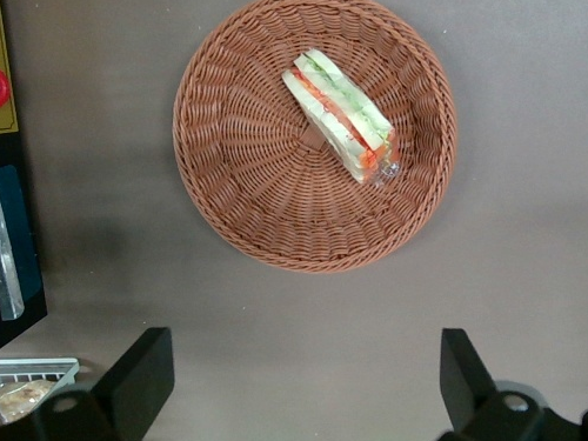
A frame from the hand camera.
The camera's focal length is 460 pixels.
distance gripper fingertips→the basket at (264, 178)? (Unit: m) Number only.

0.375

